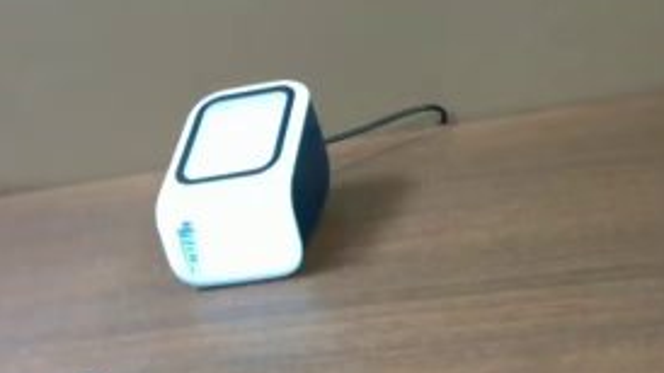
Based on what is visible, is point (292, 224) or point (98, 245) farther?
point (98, 245)

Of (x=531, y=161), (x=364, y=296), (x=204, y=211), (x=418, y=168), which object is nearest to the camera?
(x=364, y=296)

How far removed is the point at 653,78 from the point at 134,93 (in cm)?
42.9

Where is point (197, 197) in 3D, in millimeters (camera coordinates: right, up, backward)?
(-78, -6, -503)

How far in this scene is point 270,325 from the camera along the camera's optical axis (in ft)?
1.528

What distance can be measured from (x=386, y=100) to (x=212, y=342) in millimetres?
259

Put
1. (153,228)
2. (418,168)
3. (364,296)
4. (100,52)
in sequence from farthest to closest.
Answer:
(100,52) > (153,228) > (418,168) > (364,296)

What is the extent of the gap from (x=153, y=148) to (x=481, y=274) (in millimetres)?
380

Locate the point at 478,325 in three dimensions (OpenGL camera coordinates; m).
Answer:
(0.076, -0.072, -0.405)

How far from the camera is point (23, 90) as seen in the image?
73.2 cm

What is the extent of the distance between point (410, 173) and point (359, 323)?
169 mm

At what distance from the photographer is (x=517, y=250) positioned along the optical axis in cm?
45.1

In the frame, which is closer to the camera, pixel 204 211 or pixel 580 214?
pixel 580 214

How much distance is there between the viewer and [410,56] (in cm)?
61.9

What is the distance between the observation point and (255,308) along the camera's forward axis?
486mm

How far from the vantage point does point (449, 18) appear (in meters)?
0.593

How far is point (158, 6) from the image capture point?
2.148ft

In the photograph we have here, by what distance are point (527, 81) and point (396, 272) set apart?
0.716 feet

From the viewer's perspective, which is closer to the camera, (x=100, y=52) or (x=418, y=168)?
(x=418, y=168)

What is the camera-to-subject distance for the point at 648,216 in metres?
0.437

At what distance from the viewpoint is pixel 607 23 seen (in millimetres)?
561

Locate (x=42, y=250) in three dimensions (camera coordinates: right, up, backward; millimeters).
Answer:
(-214, -47, -655)

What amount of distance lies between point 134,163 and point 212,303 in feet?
0.892
